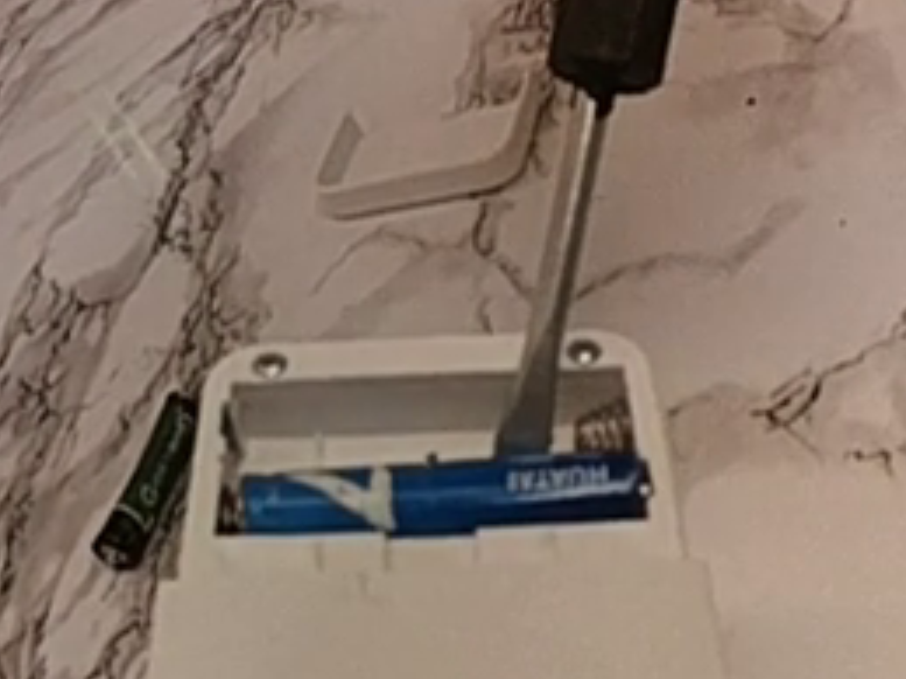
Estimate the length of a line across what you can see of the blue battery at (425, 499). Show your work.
True size ≈ 4.1 cm
Edges: (243, 512), (648, 485)
Size in pixels = √((648 - 243)² + (512 - 485)²) = 406 px
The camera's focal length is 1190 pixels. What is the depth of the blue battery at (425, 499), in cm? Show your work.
Distance = focal length × true size / size in pixels = 1190 × 4.1 / 406 = 12.0 cm
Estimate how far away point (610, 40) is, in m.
0.12
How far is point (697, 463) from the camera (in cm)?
20.1
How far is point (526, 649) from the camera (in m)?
0.10
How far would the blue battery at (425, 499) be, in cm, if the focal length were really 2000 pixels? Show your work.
Distance = focal length × true size / size in pixels = 2000 × 4.1 / 406 = 20.2 cm
